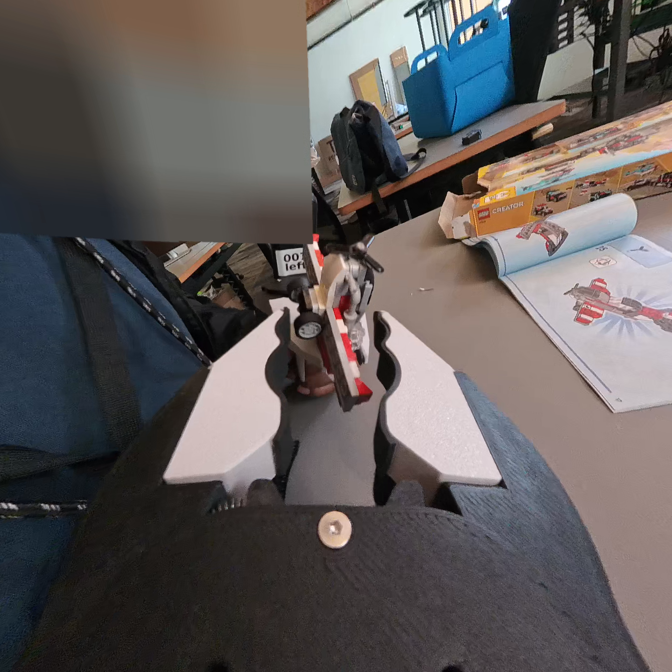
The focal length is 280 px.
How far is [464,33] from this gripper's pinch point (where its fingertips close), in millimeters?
1461

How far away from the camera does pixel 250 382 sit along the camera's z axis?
0.09 m

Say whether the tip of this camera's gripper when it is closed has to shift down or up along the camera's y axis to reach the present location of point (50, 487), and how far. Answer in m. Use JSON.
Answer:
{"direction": "down", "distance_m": 0.085}

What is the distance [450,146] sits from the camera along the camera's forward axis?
1051mm

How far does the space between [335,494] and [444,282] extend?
29.4 cm

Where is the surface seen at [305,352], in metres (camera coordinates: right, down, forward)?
(-0.019, 0.010, 0.175)

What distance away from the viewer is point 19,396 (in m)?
0.14

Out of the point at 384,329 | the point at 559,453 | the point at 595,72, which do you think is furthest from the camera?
the point at 595,72

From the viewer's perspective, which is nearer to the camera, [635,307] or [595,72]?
[635,307]

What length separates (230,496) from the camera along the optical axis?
64 mm

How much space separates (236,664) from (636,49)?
392.8 cm

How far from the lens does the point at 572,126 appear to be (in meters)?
2.87

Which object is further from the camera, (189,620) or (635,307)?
(635,307)

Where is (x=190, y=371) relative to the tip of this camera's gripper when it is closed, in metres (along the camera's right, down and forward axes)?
(-0.131, 0.047, 0.104)

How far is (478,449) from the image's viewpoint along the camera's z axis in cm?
6.9

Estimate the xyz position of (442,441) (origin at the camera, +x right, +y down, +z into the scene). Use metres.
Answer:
(0.027, 0.027, 0.071)

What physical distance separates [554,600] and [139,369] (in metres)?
0.24

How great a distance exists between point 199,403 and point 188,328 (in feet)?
0.86

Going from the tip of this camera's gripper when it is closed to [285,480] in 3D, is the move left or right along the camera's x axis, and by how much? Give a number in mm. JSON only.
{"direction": "left", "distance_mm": 44}

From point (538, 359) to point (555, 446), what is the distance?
0.08 m

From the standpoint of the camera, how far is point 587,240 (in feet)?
0.98

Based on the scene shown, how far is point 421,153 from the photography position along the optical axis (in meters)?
1.17

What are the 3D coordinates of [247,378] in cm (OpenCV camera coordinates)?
(-2.8, 1.3, 8.8)

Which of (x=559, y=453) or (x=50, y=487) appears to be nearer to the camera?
(x=50, y=487)

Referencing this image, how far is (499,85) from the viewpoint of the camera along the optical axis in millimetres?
1109

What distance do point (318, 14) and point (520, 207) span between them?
22.540ft

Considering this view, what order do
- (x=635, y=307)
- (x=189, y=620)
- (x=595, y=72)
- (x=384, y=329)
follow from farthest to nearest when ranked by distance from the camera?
1. (x=595, y=72)
2. (x=635, y=307)
3. (x=384, y=329)
4. (x=189, y=620)
